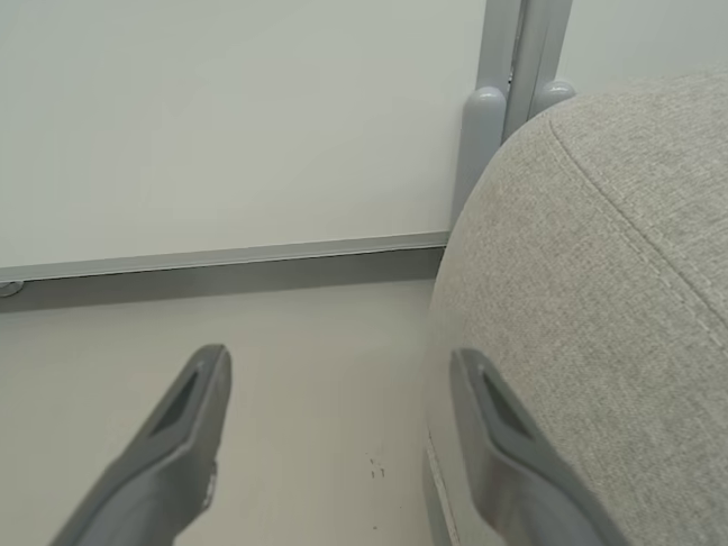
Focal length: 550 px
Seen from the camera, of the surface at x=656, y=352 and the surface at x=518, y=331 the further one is the surface at x=518, y=331.
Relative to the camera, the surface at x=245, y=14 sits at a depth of 47.5 cm.
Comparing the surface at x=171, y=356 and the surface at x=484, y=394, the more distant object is the surface at x=171, y=356.
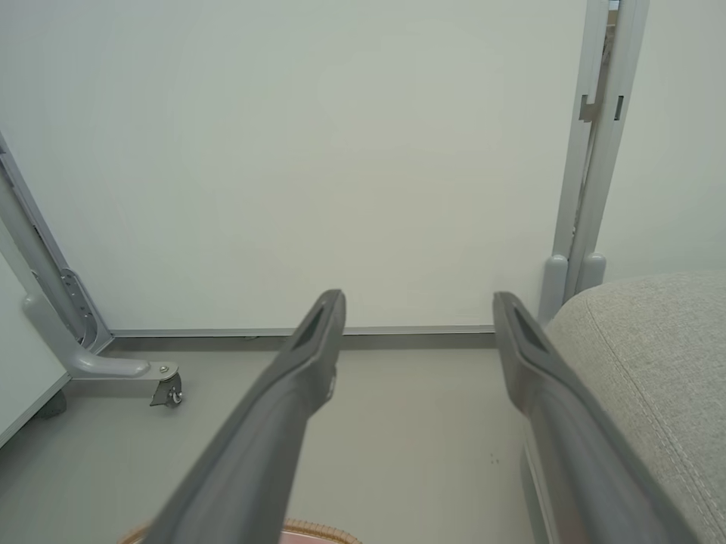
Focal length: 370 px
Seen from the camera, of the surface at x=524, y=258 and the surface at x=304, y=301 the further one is the surface at x=304, y=301.
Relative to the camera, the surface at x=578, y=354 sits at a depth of 34.1 cm.
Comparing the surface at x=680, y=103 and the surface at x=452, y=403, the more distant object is the surface at x=452, y=403.
